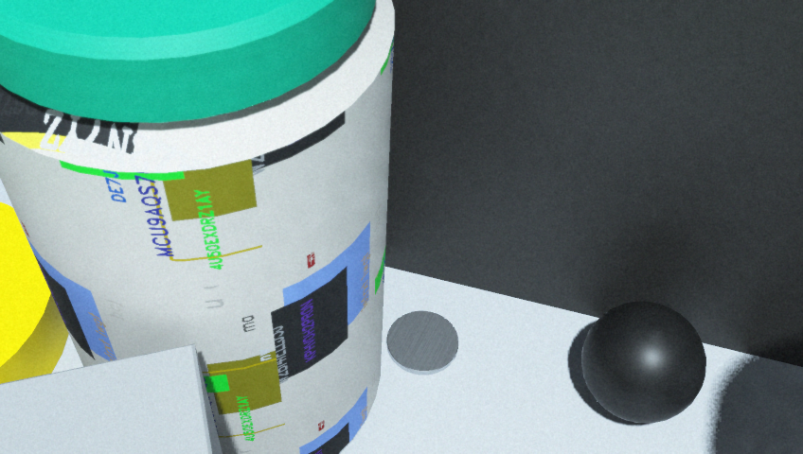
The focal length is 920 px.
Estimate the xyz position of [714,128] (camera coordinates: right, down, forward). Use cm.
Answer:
(6.7, -2.1, 19.7)

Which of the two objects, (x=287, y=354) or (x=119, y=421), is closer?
(x=119, y=421)

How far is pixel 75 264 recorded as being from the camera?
0.499 feet

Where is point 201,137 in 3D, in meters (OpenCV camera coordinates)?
(-0.028, -0.013, 0.129)

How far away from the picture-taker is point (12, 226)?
246 millimetres

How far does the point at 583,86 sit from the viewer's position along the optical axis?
198 millimetres

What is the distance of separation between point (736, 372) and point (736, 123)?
3.28 inches

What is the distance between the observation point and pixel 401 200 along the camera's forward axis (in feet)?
0.79

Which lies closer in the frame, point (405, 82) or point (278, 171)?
point (278, 171)

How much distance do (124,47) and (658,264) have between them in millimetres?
158

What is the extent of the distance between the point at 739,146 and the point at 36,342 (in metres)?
0.17

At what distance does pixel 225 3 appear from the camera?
0.12 metres

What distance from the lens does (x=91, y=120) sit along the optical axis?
0.422ft

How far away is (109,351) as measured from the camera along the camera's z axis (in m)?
0.17

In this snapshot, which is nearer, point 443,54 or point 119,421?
point 119,421

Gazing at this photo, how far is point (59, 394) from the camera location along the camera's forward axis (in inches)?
5.86

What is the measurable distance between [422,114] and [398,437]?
0.08 m

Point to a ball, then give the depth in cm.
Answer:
[643,362], 21.6 cm
